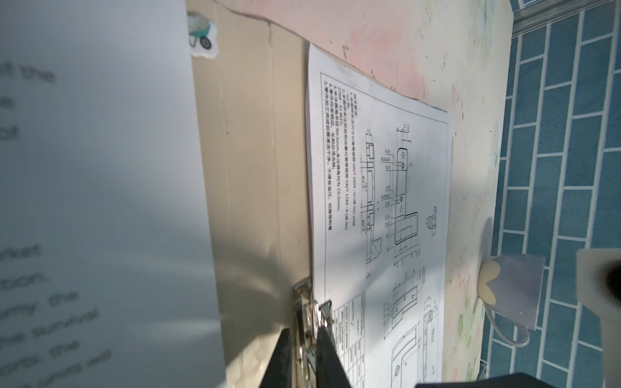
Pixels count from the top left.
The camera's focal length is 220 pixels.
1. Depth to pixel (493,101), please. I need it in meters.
0.379
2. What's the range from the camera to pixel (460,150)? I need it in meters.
0.278
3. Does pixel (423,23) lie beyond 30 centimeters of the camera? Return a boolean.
False
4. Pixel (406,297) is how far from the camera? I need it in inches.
8.0
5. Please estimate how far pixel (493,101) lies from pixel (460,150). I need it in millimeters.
197
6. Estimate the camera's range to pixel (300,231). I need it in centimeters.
10.9
